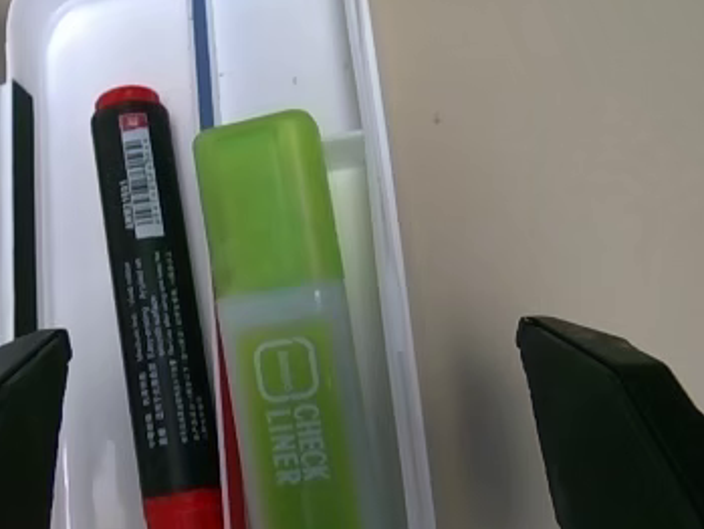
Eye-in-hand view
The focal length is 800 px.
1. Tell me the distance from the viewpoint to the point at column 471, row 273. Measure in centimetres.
The range from the camera to the point at column 471, row 273 is 17.4 centimetres.
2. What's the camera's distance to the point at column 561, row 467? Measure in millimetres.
The depth of the point at column 561, row 467 is 113 millimetres.
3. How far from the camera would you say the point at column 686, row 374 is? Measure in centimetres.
The estimated depth of the point at column 686, row 374 from the camera is 16.3 centimetres.
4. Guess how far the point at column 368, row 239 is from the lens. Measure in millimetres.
Looking through the camera, the point at column 368, row 239 is about 173 millimetres away.
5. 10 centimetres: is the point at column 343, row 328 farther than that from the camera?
Yes.
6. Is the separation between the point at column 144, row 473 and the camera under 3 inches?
No.
